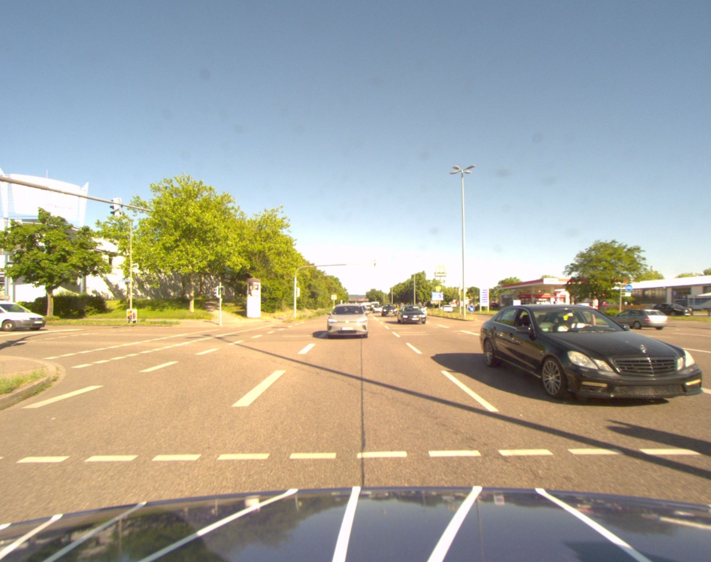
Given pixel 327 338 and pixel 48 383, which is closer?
pixel 48 383

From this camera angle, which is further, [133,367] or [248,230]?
[248,230]

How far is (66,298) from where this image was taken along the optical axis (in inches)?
1384

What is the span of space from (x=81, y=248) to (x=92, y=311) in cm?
677

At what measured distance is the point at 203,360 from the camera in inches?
437

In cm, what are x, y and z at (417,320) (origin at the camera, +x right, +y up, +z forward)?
(488, -307, 2757)

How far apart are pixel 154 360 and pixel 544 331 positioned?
1122 cm

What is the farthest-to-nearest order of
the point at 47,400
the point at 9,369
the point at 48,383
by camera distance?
the point at 9,369, the point at 48,383, the point at 47,400

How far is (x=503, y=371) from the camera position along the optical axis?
8464 mm

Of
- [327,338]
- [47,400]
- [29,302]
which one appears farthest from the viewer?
[29,302]

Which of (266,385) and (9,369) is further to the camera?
(9,369)

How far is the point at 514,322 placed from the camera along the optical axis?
25.3ft

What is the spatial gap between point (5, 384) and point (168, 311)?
33.6 m

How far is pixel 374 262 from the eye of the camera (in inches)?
1391

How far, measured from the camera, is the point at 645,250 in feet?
129

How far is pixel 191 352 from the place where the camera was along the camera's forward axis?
13.0 m

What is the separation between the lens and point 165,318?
34.6 meters

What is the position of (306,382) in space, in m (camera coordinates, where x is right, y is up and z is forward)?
(-1.06, -2.23, 7.72)

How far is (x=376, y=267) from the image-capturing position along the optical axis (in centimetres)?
3549

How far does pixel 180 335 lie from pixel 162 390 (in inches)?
521

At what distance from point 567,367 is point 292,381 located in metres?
5.38

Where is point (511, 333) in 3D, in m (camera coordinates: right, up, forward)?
(3.31, -1.11, 7.46)

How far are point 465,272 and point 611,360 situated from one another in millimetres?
28549
